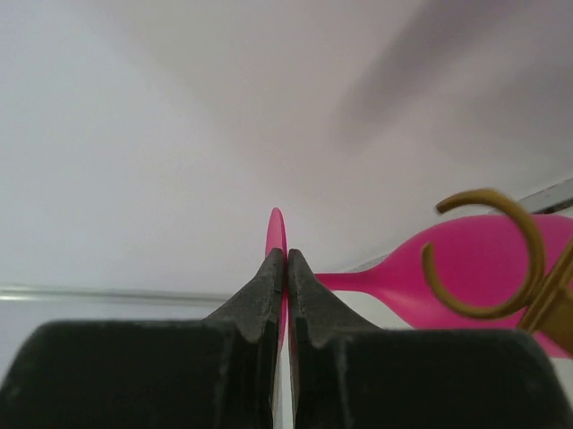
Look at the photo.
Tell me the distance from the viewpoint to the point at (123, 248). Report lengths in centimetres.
It's 55.2 centimetres away.
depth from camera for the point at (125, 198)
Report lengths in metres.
Somewhere near 0.389 metres.
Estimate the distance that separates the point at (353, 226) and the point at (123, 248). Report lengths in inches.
14.2 inches
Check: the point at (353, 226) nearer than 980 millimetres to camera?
Yes.
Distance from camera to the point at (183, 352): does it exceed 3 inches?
No.
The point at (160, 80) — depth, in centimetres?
Maybe 23.2 centimetres.
